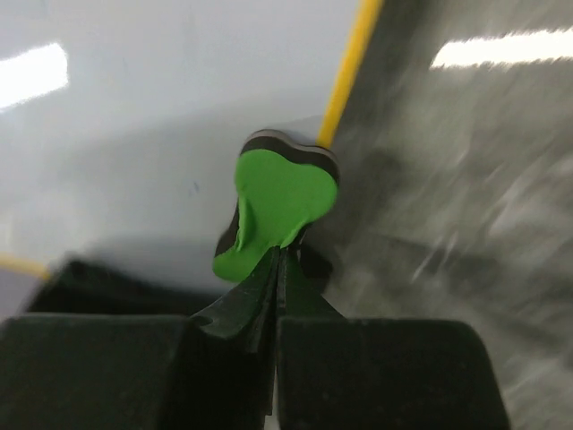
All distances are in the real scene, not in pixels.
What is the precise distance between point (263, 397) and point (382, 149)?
11.1 cm

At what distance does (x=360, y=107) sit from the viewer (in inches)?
6.01

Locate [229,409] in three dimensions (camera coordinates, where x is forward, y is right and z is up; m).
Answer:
(0.056, -0.010, -0.031)

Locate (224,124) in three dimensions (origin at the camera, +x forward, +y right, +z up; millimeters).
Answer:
(137, -27, 34)

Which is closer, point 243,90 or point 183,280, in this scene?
point 243,90

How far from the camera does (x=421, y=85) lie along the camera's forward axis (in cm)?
13.1

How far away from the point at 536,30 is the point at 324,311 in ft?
0.334

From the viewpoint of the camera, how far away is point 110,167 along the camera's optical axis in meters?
0.157

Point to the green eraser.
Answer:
(279,202)

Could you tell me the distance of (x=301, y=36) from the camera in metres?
0.112

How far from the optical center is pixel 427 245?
5.74 inches

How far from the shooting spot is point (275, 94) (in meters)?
0.126

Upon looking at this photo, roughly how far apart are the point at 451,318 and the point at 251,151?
0.107 meters

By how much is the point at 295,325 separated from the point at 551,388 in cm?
13.8

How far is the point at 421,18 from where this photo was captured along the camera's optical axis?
0.125m

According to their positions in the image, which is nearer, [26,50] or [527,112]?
[527,112]

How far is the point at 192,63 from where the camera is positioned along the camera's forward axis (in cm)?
12.5

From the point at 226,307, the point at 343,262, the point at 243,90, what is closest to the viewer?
the point at 226,307
